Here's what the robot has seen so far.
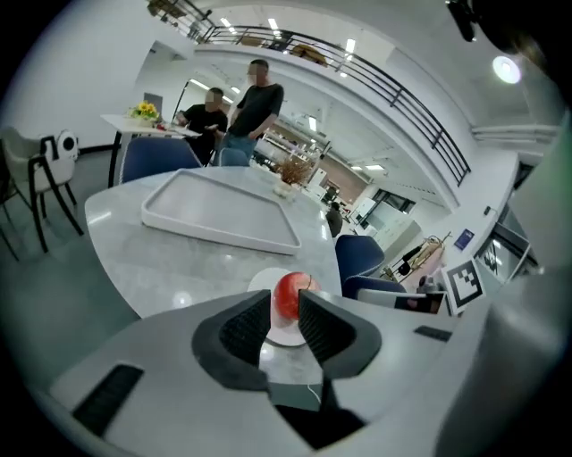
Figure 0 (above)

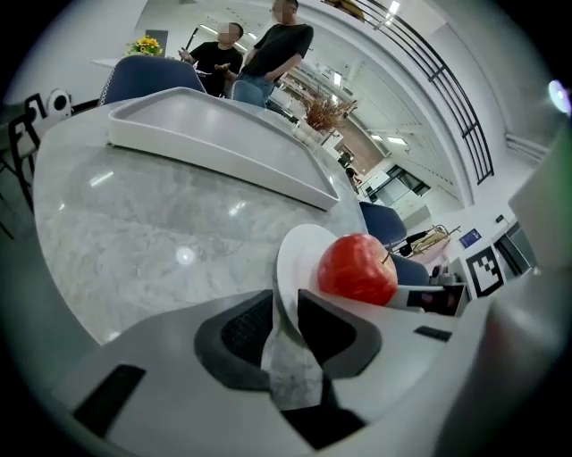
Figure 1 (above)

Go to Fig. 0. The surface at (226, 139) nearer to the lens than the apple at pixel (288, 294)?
No.
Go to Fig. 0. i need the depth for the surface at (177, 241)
About 8.3 inches.
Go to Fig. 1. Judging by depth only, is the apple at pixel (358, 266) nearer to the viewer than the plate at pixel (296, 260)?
Yes.
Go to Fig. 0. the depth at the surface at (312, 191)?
About 200.0 inches.
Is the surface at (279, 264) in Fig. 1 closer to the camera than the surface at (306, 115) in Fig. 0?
Yes.
